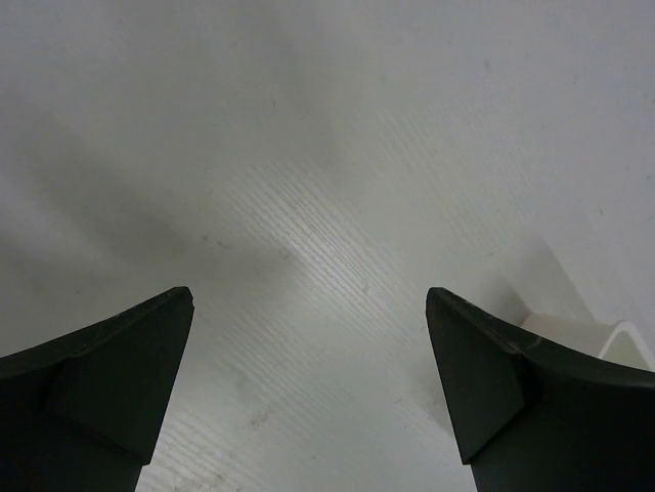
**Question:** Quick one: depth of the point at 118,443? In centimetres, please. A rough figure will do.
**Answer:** 10 centimetres

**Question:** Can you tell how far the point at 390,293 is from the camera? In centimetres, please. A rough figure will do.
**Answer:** 23 centimetres

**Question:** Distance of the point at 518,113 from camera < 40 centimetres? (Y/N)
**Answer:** Y

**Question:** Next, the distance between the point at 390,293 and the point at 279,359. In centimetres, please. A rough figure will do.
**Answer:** 7 centimetres

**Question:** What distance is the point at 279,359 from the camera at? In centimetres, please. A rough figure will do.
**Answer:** 21 centimetres

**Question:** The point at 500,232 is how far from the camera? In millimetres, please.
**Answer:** 261 millimetres

